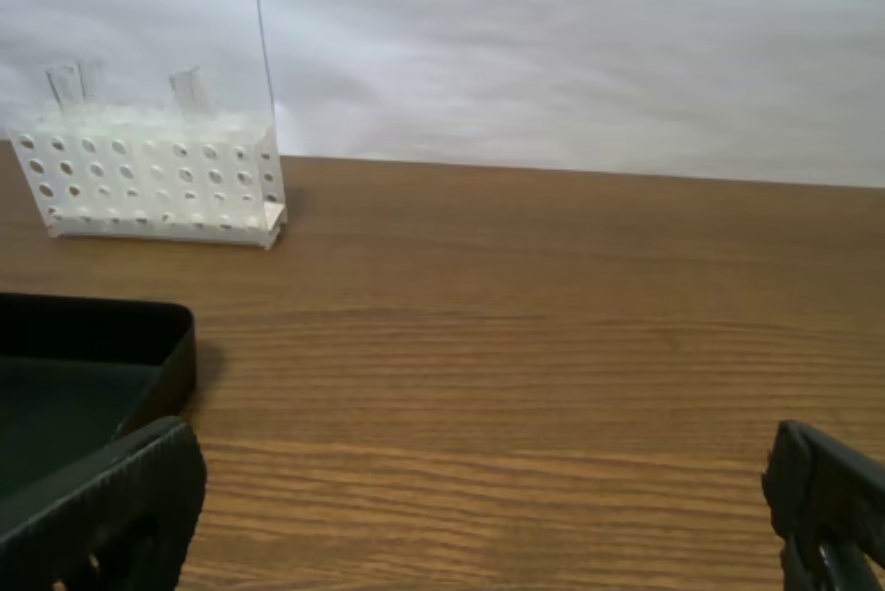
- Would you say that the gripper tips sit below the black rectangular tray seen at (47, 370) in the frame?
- Yes.
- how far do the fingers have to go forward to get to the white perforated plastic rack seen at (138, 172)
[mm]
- About 341 mm along the axis.
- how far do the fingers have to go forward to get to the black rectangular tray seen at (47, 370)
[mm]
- About 193 mm along the axis.
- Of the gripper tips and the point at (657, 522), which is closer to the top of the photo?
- The gripper tips are closer to the top edge than the point at (657, 522).
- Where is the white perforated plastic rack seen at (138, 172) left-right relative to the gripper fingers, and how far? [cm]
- I'd say 26.4 cm left.
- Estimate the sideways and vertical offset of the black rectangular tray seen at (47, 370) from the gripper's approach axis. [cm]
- Go 25.7 cm left and 13.4 cm down.
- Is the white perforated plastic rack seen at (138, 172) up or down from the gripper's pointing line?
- Move the gripper down.
